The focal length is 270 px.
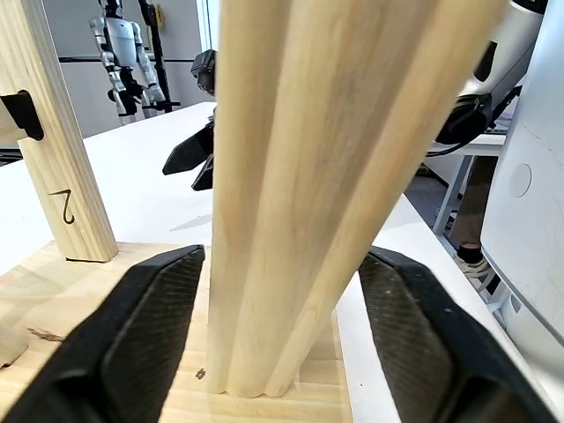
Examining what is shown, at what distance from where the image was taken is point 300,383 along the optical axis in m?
0.147

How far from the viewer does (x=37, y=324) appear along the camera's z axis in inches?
7.23

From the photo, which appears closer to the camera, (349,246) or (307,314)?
(349,246)

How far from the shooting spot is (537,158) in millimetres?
147

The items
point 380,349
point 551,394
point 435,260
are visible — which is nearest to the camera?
point 380,349

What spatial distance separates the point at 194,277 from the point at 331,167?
5.8 centimetres

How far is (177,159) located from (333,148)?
26.8cm

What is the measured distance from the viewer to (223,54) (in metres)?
0.063

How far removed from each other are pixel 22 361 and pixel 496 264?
0.311 metres

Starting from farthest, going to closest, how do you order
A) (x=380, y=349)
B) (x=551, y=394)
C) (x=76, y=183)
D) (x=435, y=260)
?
(x=435, y=260) > (x=76, y=183) > (x=551, y=394) > (x=380, y=349)

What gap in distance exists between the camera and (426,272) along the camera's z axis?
0.070 m

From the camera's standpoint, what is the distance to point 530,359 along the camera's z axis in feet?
0.552

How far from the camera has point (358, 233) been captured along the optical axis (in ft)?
0.228

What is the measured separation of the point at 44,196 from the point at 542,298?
1.131 ft

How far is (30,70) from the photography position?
0.555 ft

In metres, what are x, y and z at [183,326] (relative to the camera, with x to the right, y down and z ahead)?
(-0.030, 0.029, 0.082)

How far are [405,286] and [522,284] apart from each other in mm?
146

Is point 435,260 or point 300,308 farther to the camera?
point 435,260

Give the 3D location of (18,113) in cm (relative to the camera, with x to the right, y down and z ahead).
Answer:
(-17.1, -7.7, 17.1)

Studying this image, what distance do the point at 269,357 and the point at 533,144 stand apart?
0.606 ft

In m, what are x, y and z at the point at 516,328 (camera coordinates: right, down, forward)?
(0.158, 0.065, 0.178)

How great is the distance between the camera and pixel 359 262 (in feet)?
0.254

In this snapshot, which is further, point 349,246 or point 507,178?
point 507,178
